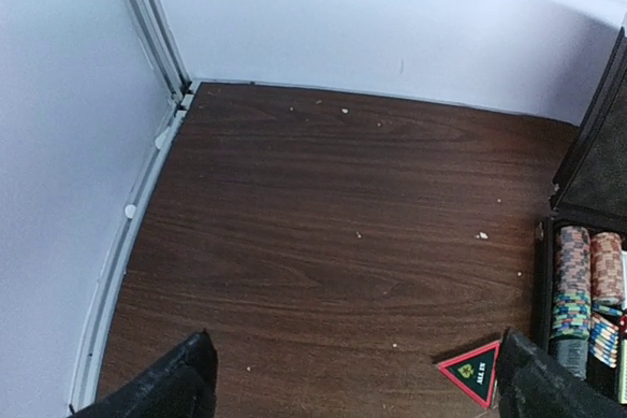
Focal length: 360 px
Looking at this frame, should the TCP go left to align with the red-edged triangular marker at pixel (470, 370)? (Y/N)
N
